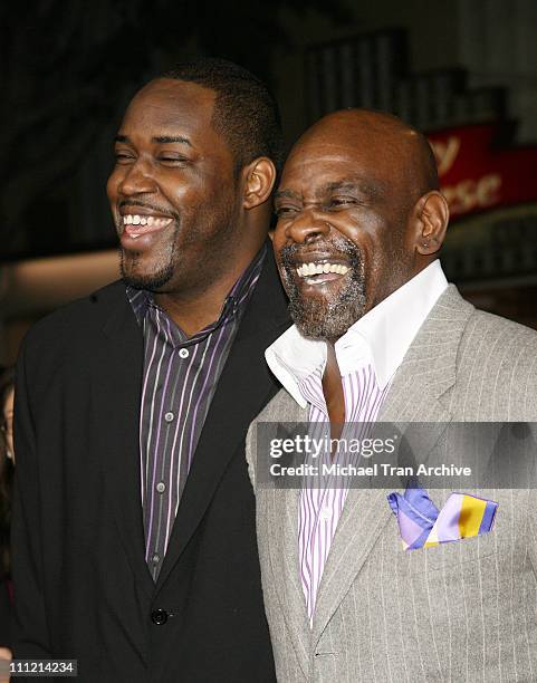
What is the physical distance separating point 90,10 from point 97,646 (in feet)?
23.3

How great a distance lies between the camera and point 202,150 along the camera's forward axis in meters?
2.60

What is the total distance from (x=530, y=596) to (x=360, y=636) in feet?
0.93

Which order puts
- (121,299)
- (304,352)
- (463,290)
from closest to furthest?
(304,352)
(121,299)
(463,290)

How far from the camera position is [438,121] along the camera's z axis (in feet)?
25.6

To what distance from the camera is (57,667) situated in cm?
247

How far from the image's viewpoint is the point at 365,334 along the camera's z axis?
6.78 feet

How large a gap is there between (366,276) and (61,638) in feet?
3.43

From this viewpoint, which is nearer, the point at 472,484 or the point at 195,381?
the point at 472,484

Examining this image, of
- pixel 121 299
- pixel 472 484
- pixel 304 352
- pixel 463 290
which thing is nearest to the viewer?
pixel 472 484

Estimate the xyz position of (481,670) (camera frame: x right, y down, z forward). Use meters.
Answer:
(0.33, 0.51, 1.82)

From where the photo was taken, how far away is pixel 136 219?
2.55 metres

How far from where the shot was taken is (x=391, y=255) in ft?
6.88

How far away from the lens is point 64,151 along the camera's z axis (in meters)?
8.67

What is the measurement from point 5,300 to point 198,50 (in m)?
2.77

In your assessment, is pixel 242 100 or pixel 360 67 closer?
pixel 242 100

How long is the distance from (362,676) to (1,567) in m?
1.52

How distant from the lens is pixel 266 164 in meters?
2.72

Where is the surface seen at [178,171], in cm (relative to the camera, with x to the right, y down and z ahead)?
(-20, -38, 256)

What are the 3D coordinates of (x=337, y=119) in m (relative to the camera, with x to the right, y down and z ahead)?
(0.13, -0.42, 2.18)

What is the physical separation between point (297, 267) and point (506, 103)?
5945 millimetres

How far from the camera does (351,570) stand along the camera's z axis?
1.89m
